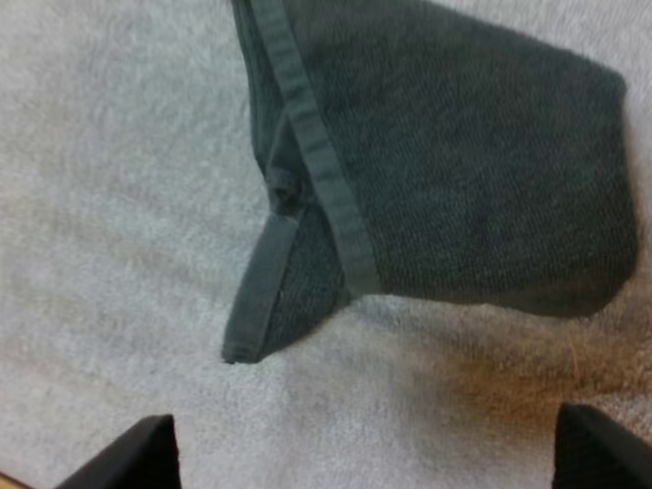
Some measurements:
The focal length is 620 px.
I'd like the distance from the camera to pixel (605, 160). Report lengths in metres. Format: JSON
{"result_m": 0.276}
How far off is pixel (91, 170) from whoever took this picture? Report lengths in metres. Format: JSON
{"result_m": 0.368}
distance camera pixel (119, 158)
Report lengths in metres. Format: JSON
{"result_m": 0.363}
depth of pixel (480, 308)
Report lengths in metres. Format: JSON
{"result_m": 0.295}
closer one? pixel (21, 120) / pixel (347, 458)
Format: JSON
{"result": "pixel (347, 458)"}
